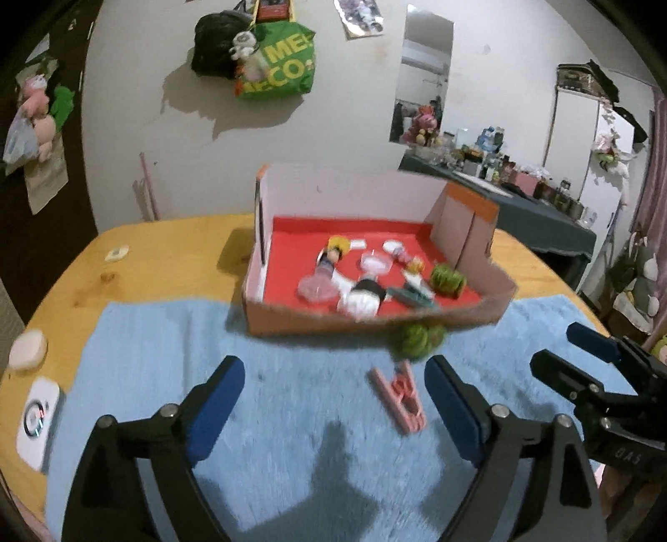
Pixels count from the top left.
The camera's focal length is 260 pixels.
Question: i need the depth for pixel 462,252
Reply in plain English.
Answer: 31.4 centimeters from the camera.

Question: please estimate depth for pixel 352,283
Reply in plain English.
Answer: The camera is 27.5 centimeters from pixel 352,283.

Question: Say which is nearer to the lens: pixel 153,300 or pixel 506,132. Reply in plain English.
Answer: Pixel 153,300, I think.

